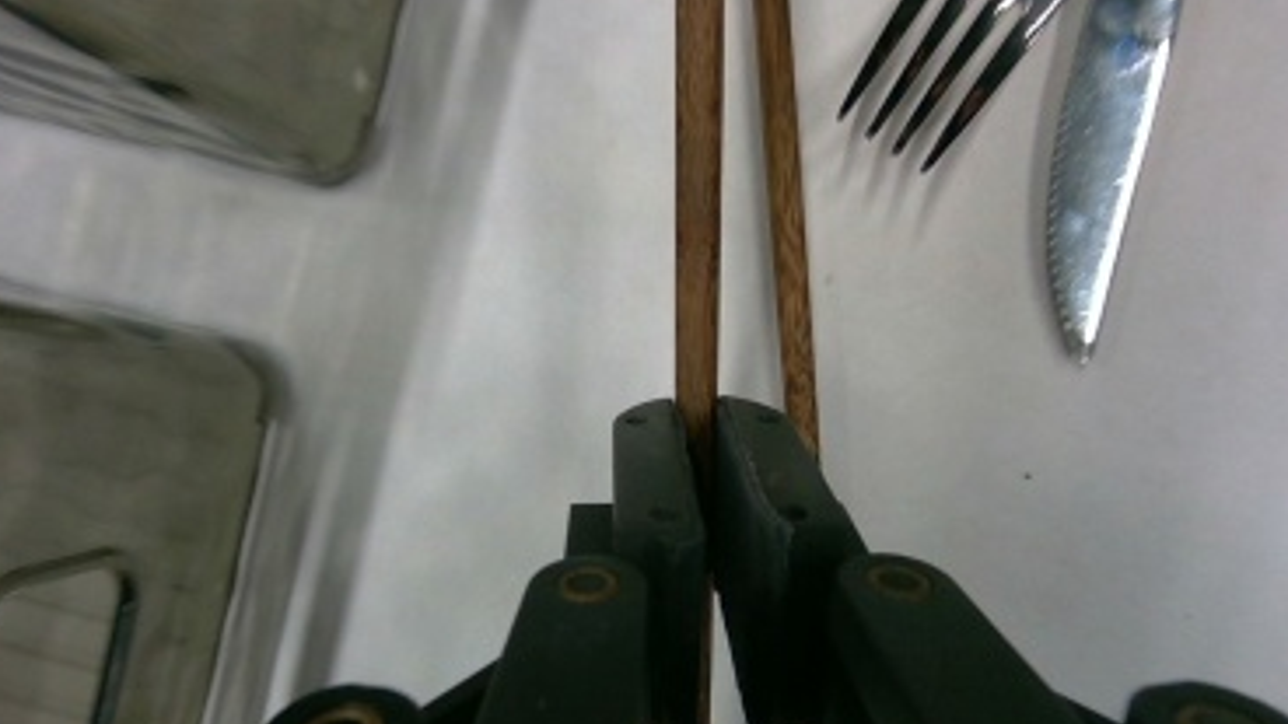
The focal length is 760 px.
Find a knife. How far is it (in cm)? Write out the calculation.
Pixel: (1121, 64)
Edge pixels: (1056, 157), (1134, 177)
Size in the image = √((1134 - 1056)² + (177 - 157)²) = 81 px
Real size ≈ 1.4 cm
Distance from the camera = focal length × real size / size in the image = 760 × 1.4 / 81 = 13.1 cm
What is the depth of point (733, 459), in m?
0.088
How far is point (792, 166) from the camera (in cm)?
13.6
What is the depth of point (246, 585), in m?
0.149
